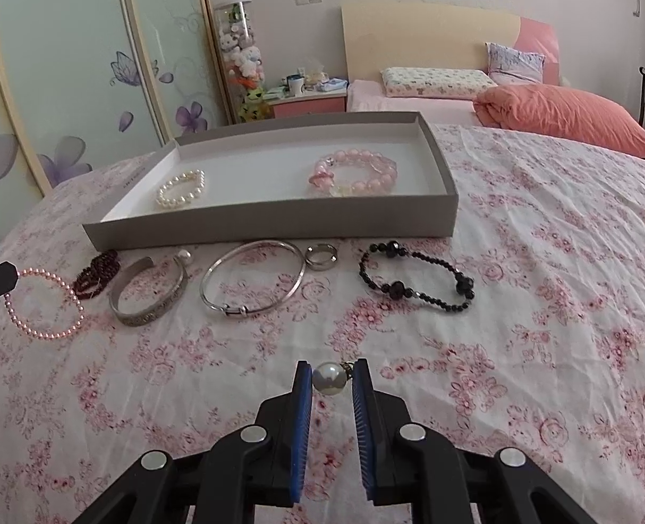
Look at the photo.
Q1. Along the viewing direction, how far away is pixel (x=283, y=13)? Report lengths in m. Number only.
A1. 1.705

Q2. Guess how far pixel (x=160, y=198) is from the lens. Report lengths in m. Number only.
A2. 0.314

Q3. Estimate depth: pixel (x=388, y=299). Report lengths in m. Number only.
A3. 0.185

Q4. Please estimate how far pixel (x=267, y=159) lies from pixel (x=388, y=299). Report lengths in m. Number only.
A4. 0.243

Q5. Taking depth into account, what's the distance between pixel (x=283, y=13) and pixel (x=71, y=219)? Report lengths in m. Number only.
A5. 2.082

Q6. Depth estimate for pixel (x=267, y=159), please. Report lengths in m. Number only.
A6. 0.357

